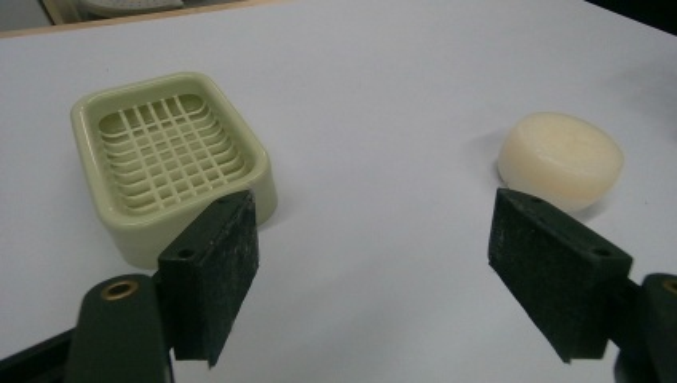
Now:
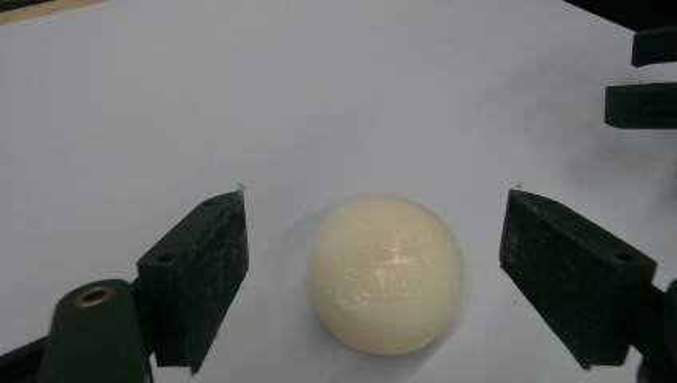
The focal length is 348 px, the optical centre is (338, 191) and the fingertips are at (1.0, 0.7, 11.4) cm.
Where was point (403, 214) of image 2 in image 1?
[571, 120]
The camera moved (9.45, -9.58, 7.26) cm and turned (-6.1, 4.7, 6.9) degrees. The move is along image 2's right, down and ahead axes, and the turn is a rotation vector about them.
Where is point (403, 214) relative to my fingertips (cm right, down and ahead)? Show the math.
In image 1: (571, 120)
Lens distortion: small
With the camera's turn undone = (571, 120) rotated by (6.1, -4.7, -6.9) degrees = (526, 59)
Parallax in y = 59 - 214 = -155 px
Pixels from centre = 59 - 191 = -132 px
Depth = (focal length × move down - pixels from centre × move ahead) / parallax = (348 × (-9.58) - (-132) × 7.26) / (-155) = (-3333.84 - (-958.32)) / (-155) = -2375.52 / (-155) = 15.3 cm
Right of the camera = (x - centre x) × depth / focal length = (403 - 338) × 15.3 / 348 = 2.9 cm
Down from the camera = (y - centre y) × depth / focal length = (214 - 191) × 15.3 / 348 = 1.0 cm
Offset = (right, down, depth) - fingertips = (2.9, 1.0, 15.3) - (1.0, 0.7, 11.4) = (1.9, 0.3, 3.9) cm
Between the fingers? no
